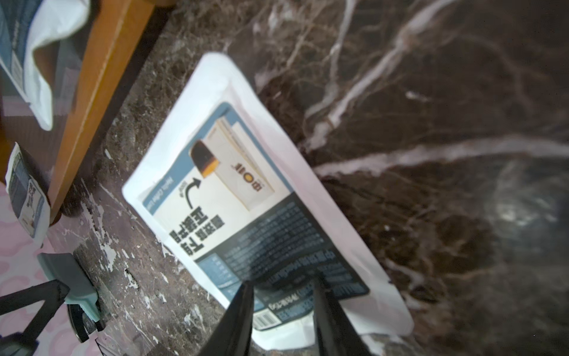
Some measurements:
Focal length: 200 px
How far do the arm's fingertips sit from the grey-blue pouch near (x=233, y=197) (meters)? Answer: The grey-blue pouch near (x=233, y=197) is located 0.049 m from the end effector's fingertips.
